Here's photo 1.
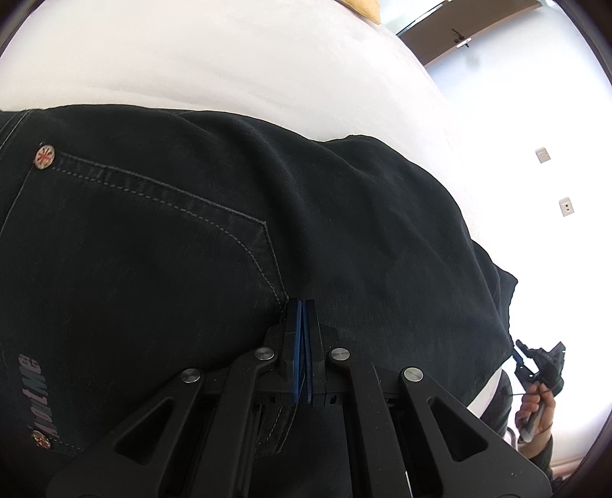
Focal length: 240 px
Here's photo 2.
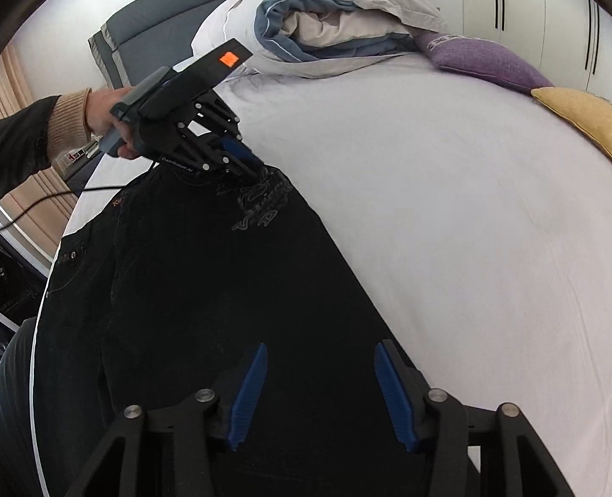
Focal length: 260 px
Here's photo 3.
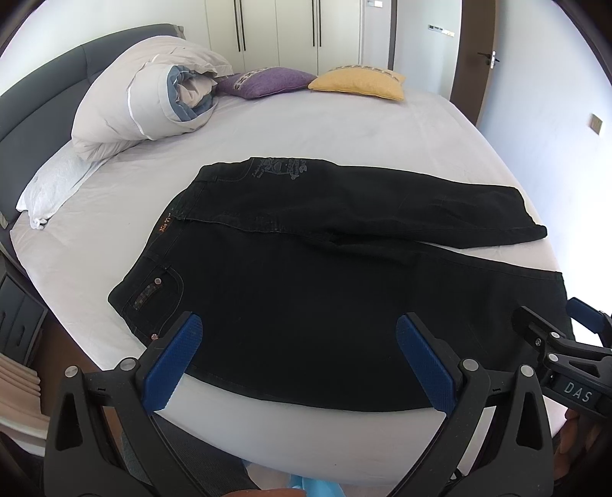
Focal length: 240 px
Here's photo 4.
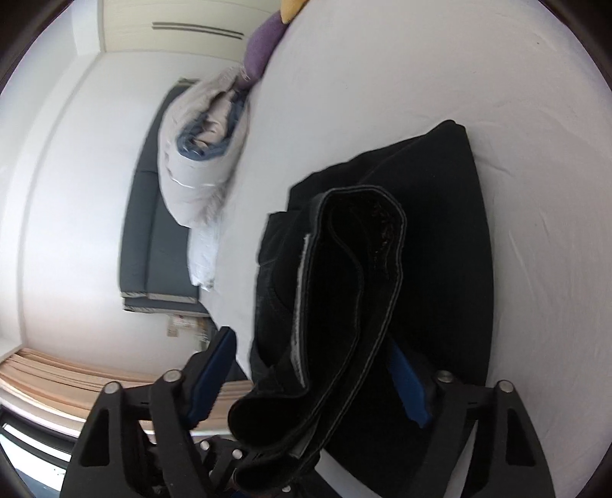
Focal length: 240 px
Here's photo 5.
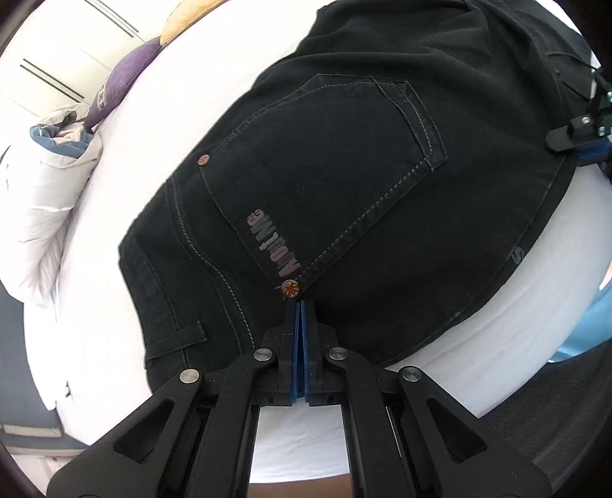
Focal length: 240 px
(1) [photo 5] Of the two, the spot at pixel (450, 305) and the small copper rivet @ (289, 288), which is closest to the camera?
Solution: Comparing how far the spot at pixel (450, 305) and the small copper rivet @ (289, 288) are from the camera, the nearer is the spot at pixel (450, 305).
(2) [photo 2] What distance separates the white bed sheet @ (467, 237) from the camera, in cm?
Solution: The white bed sheet @ (467, 237) has a depth from the camera of 16.8 centimetres.
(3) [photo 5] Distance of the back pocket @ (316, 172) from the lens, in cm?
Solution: The estimated depth of the back pocket @ (316, 172) from the camera is 14.7 centimetres.
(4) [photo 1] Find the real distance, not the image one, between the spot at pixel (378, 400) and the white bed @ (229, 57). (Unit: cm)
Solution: Straight-line distance, the spot at pixel (378, 400) to the white bed @ (229, 57): 27.8 centimetres.
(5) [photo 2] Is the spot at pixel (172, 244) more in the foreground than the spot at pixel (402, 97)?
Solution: yes
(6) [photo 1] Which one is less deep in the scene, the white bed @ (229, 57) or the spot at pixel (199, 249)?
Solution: In the comparison between the white bed @ (229, 57) and the spot at pixel (199, 249), the closer to the camera is the spot at pixel (199, 249).
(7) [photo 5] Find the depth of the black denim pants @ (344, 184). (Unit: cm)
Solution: The camera's distance to the black denim pants @ (344, 184) comes out to 14.2 centimetres.
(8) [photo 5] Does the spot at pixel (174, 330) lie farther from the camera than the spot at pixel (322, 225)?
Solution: yes
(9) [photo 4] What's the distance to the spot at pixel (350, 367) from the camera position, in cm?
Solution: In camera coordinates, the spot at pixel (350, 367) has a depth of 8.8 centimetres.
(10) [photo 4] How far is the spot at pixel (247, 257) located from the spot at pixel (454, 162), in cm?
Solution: The spot at pixel (454, 162) lies at a distance from the spot at pixel (247, 257) of about 45.1 centimetres.
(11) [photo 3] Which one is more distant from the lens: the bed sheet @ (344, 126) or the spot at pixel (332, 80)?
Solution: Comparing how far the bed sheet @ (344, 126) and the spot at pixel (332, 80) are from the camera, the farther is the spot at pixel (332, 80).
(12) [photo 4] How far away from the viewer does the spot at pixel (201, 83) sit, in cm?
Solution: The distance from the camera to the spot at pixel (201, 83) is 81.5 centimetres.
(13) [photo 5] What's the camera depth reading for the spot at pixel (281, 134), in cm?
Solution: The spot at pixel (281, 134) lies at roughly 15.4 centimetres from the camera.
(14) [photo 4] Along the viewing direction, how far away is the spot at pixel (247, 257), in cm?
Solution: The depth at the spot at pixel (247, 257) is 49.3 centimetres.
